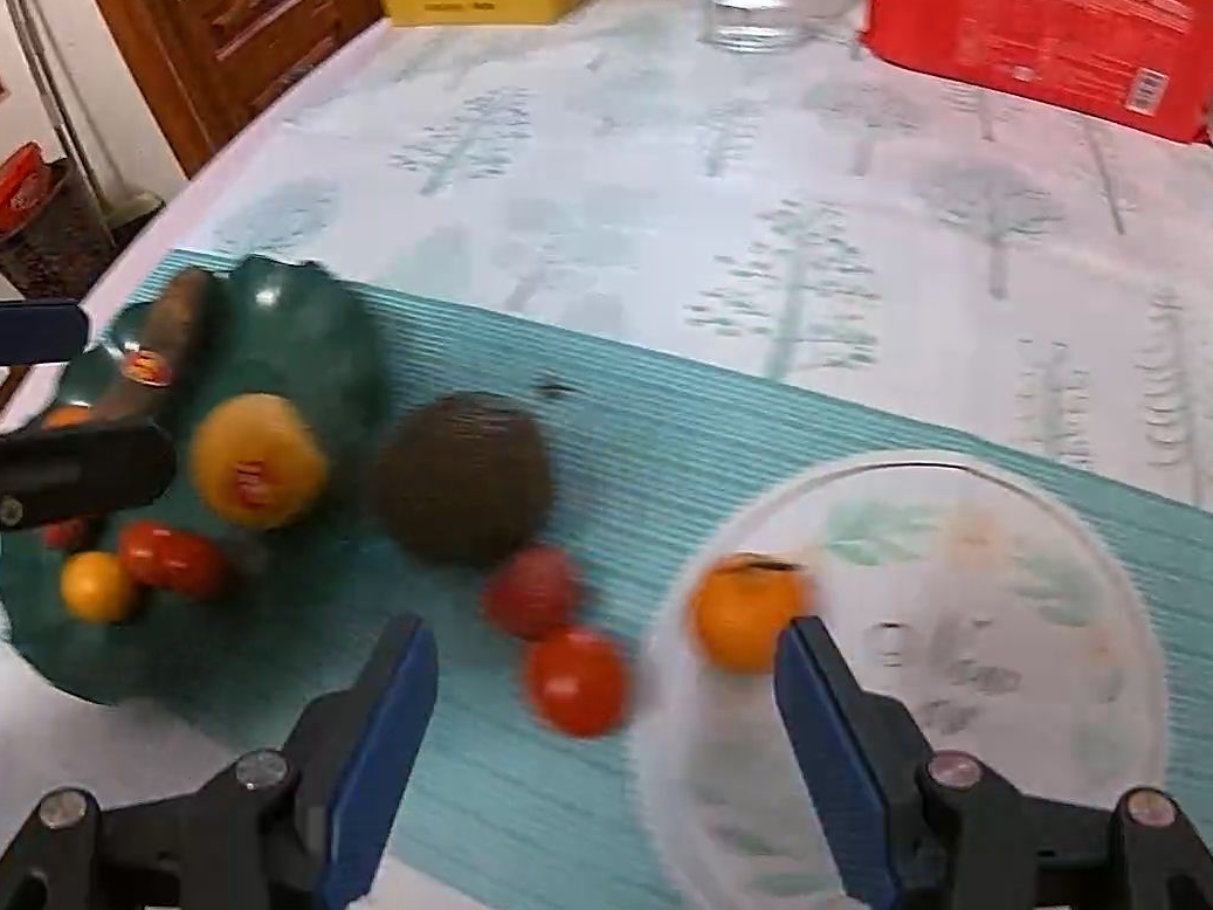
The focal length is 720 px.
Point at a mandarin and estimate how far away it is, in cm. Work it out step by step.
Pixel: (746, 594)
Edge pixels: (708, 664), (776, 559)
Size in pixels = sqrt((776 - 708)^2 + (664 - 559)^2) = 125 px
Real size ≈ 4.0 cm
Depth = focal length * real size / size in pixels = 720 * 4.0 / 125 = 23.0 cm
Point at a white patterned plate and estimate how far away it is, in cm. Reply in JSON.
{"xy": [1013, 691], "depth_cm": 21.3}
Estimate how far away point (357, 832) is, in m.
0.072
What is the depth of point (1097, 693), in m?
0.205
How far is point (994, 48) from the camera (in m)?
0.390
